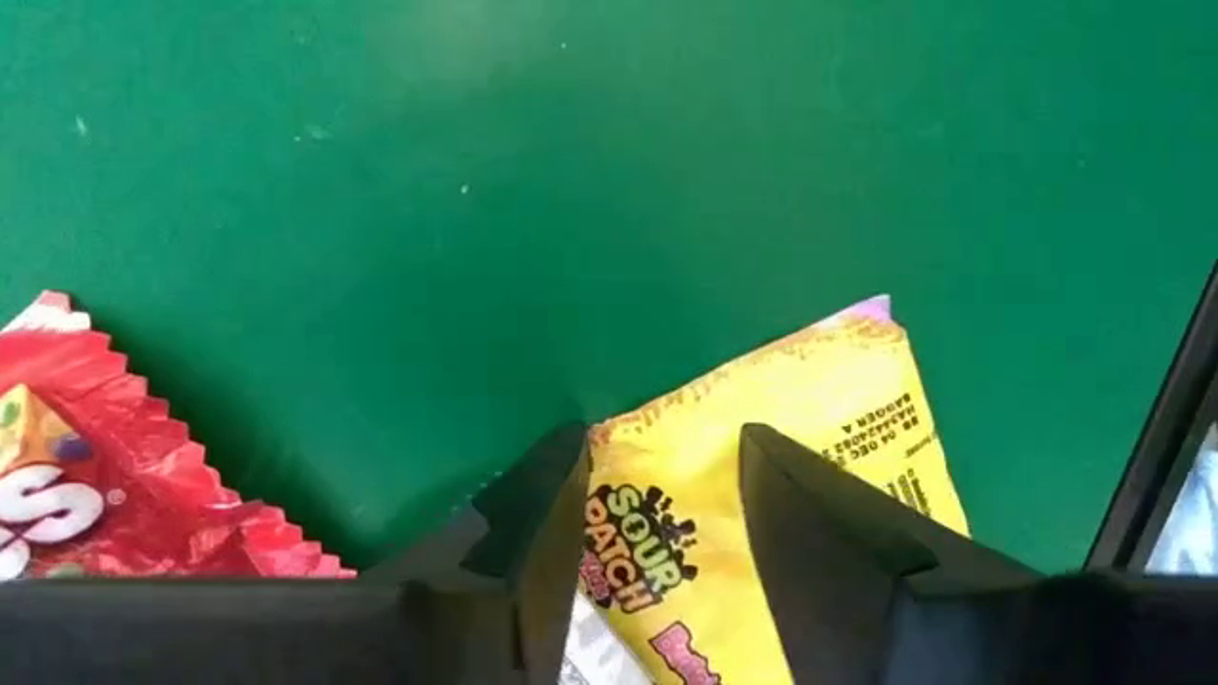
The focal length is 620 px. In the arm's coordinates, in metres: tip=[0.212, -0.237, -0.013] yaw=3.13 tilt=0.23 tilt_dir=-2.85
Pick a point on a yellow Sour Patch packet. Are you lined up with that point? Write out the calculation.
Yellow Sour Patch packet: pixel (716, 474)
Spot straight below the gripper: (670, 455)
Gap right in the picture ≈ 0.008 m
Gap up in the picture ≈ -0.004 m
Picture right, in the arm's axes = (cos(yaw), sin(yaw)) = (cos(3.13), sin(3.13)) = (-1.000, 0.012)
Picture up, in the arm's axes = (-sin(yaw), cos(yaw)) = (-0.012, -1.000)
Move = gap right · picture right + gap up · picture up = 0.008 · (-1.000, 0.012) + (-0.004) · (-0.012, -1.000) = (-0.008, 0.004) m
Goal = tip + move = (0.212, -0.237) + (-0.008, 0.004) = (0.204, -0.233) m
Length of the move = √((-0.008)² + 0.004²) = 0.009 m
Lined up (within 0.02 m)? 0.009 < 0.02, so yes
